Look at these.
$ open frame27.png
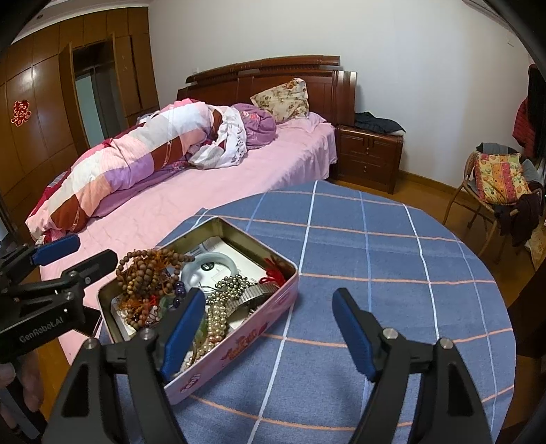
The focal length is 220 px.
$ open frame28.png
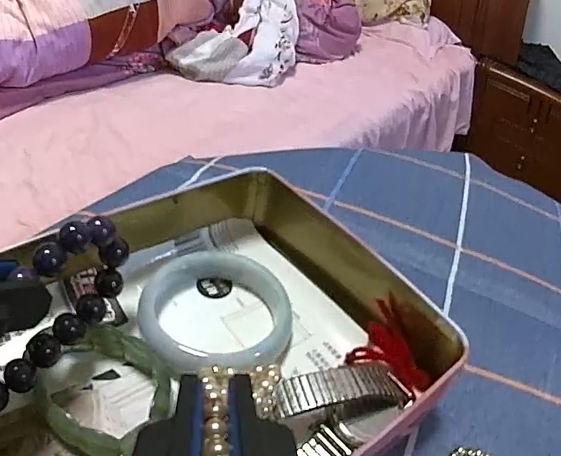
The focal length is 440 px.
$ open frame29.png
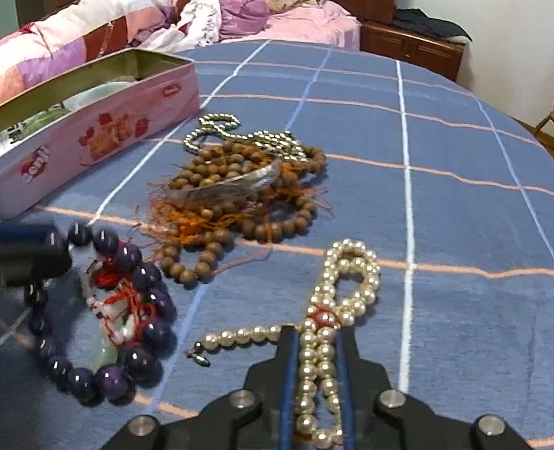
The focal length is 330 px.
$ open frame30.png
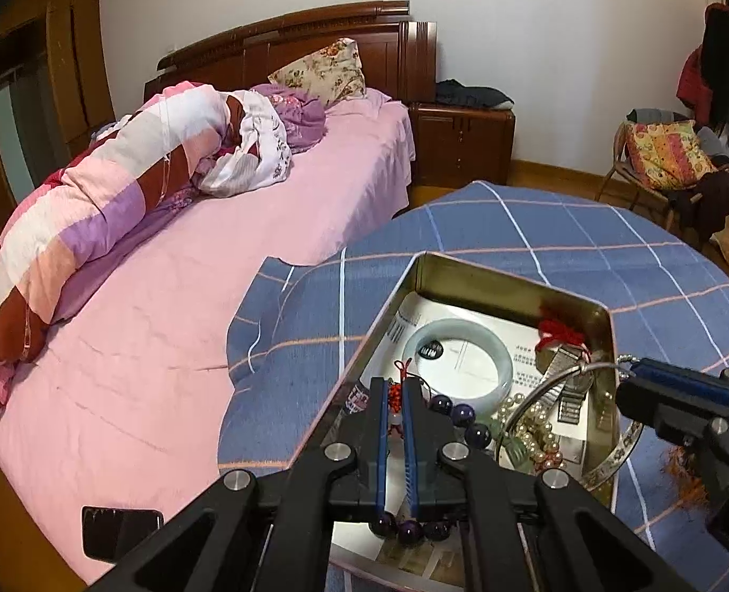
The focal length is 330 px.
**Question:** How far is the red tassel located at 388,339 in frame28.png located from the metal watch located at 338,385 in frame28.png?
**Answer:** Estimated: 0.04 m.

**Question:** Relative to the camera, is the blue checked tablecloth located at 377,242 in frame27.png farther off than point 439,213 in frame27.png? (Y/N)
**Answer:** N

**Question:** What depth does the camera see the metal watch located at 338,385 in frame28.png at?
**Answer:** About 0.17 m from the camera.

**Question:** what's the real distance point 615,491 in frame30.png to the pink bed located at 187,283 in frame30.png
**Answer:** I'd say 0.64 m.

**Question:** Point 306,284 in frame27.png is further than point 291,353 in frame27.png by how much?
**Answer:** 0.07 m behind.

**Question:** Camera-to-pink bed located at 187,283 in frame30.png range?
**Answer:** Looks like 0.54 m.

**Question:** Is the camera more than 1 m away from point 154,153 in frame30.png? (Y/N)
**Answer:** N

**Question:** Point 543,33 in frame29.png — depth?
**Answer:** 1.17 m from the camera.

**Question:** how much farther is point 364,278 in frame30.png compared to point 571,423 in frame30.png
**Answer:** About 0.11 m further away.

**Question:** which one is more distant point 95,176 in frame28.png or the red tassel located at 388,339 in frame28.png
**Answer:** Point 95,176 in frame28.png lies farther out.

